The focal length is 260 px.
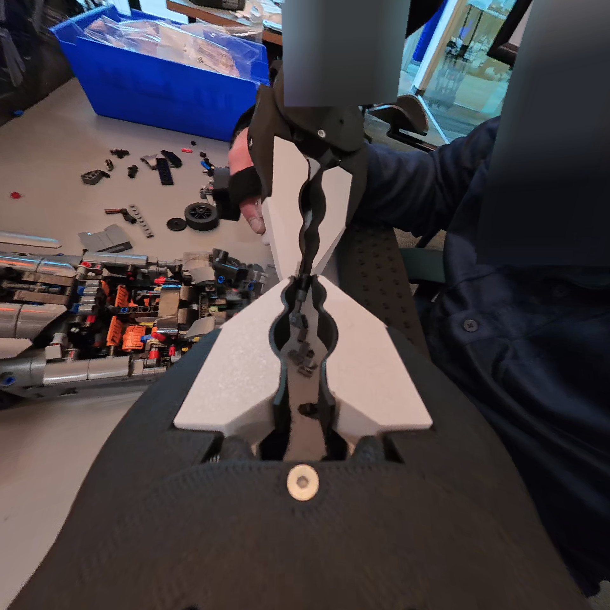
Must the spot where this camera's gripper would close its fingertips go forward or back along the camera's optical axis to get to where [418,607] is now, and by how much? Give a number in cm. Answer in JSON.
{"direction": "back", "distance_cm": 11.5}

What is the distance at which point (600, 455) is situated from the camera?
0.21 meters

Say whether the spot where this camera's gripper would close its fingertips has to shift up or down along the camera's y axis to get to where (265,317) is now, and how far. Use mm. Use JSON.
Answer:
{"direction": "down", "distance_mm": 20}

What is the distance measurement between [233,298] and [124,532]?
8.31 inches

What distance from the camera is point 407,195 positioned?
0.38 metres

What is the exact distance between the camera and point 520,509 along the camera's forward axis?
1.93 inches

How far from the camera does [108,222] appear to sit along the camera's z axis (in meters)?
0.32

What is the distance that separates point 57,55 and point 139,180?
0.33 m

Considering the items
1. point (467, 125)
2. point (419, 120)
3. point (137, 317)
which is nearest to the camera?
point (137, 317)

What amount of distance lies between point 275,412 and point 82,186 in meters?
0.44

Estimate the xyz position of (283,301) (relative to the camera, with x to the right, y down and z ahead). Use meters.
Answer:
(-0.009, -0.001, 0.112)

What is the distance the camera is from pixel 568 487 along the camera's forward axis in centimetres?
24.7

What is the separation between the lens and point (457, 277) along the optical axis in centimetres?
32.8

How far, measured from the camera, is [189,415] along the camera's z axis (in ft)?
0.21

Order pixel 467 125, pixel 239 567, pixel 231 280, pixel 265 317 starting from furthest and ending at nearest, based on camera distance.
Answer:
pixel 467 125 → pixel 231 280 → pixel 265 317 → pixel 239 567

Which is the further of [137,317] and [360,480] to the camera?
[137,317]

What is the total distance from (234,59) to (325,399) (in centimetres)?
67.0

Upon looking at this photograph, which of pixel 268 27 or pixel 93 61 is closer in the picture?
pixel 93 61

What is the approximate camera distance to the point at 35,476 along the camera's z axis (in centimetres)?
17.9

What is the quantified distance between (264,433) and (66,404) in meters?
0.23

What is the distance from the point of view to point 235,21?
116.8cm

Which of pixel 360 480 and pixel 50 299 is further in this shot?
pixel 50 299

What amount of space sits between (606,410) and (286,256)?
28.0cm

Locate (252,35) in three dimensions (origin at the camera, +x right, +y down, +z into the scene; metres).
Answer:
(-0.099, -0.508, 0.481)

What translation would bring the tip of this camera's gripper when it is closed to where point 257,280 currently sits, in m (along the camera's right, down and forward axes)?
(-0.036, -0.003, 0.044)

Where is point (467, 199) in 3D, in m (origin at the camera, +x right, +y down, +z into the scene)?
(0.212, -0.138, 0.335)

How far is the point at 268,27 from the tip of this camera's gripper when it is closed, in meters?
1.64
